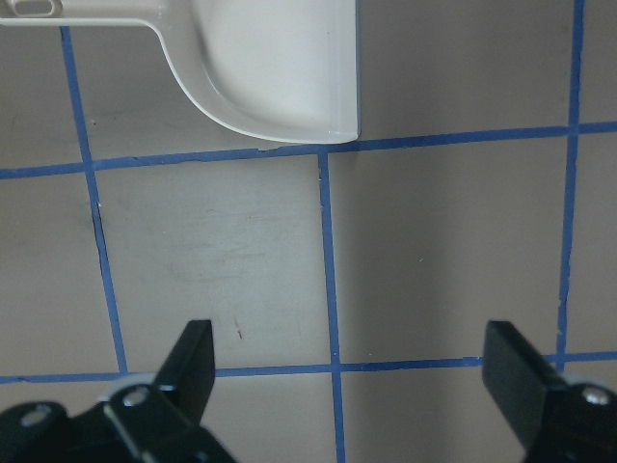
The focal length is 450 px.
In the real scene, the point at x=373, y=380 and the point at x=46, y=258 are separated by 39.1 cm, point to point.
The point at x=91, y=305 appears at a camera distance of 50.5 cm.
The range from the camera to the point at x=247, y=421 is 51.8 cm.
Measured in 3D, the distance from the point at x=105, y=166 to the point at x=247, y=421 is 32.7 cm.
The point at x=46, y=258 has a depth from the camera of 49.8 cm.
